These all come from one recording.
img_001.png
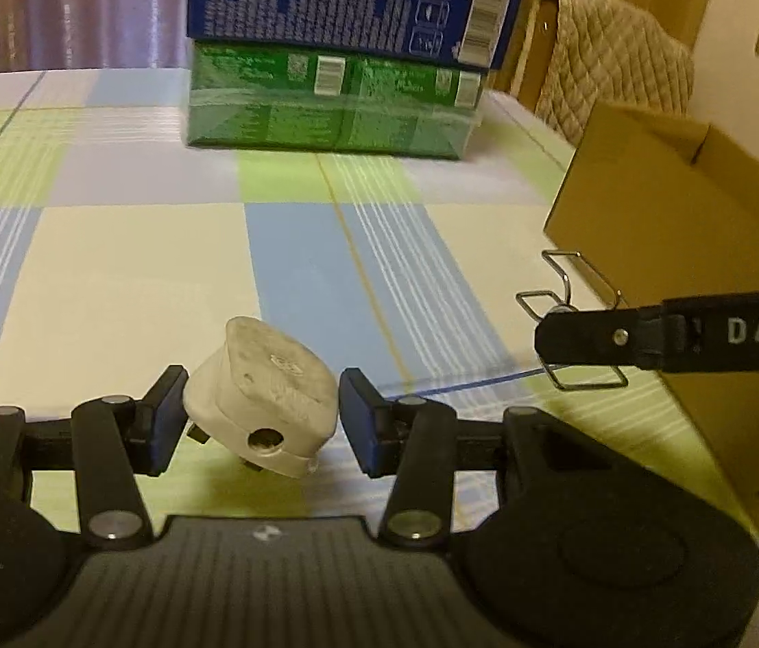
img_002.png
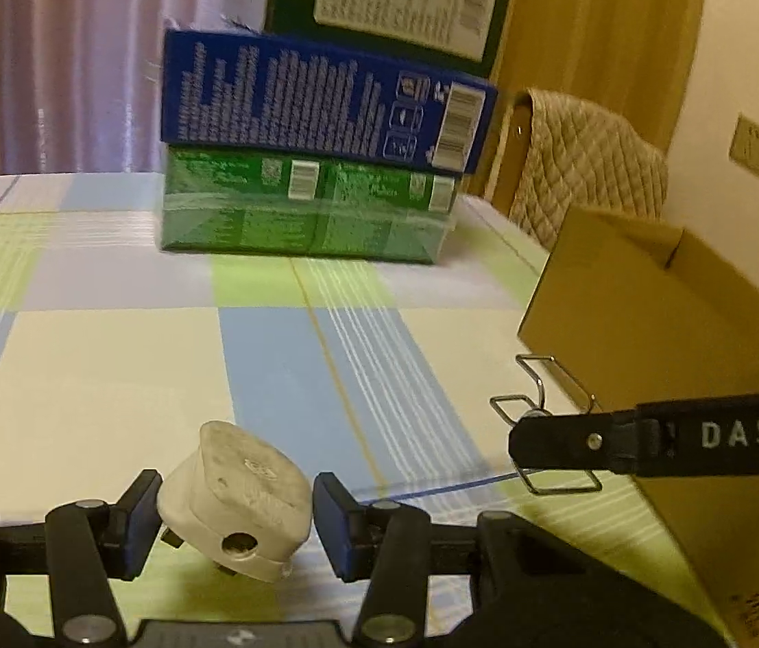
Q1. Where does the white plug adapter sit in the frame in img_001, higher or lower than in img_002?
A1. higher

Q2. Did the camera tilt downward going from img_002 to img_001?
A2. yes

